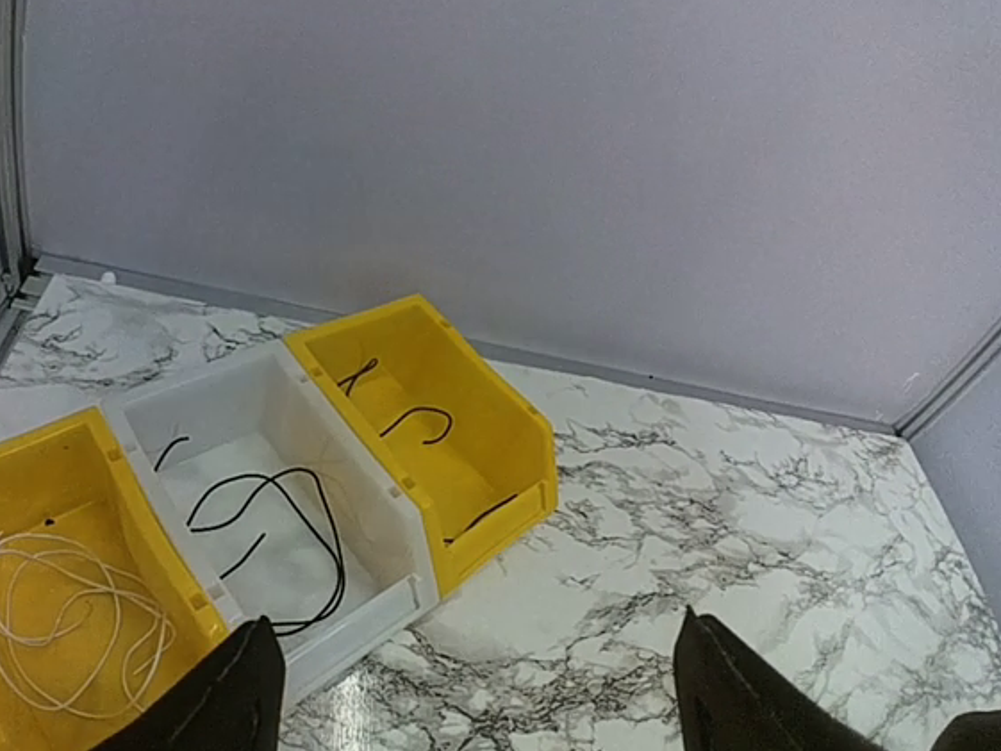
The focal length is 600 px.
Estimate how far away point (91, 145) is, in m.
0.39
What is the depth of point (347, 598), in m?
0.34
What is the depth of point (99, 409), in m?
0.28
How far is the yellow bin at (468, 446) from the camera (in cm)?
40.1
